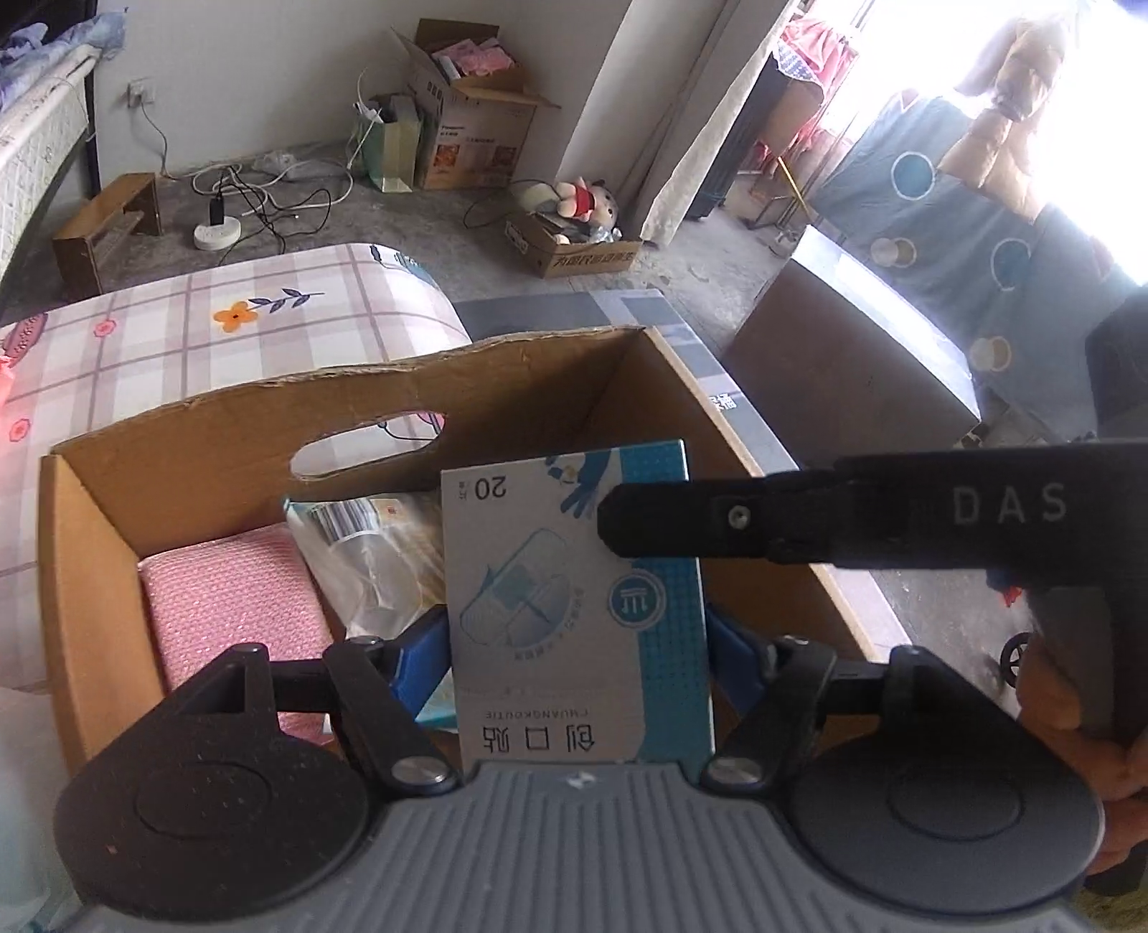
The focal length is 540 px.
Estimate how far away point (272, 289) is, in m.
0.344
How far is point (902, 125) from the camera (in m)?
1.481
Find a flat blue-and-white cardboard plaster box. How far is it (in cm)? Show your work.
Location: (575, 618)
Edges: (448, 629), (704, 607)
Size in pixels = √((704 − 448)² + (629 − 607)²) = 257 px
Physical size ≈ 6.2 cm
Distance from the camera = focal length × physical size ÷ size in pixels = 540 × 6.2 ÷ 257 = 13.0 cm
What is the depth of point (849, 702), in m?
0.083
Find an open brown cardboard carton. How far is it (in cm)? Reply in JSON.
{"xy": [216, 431], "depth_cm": 17.4}
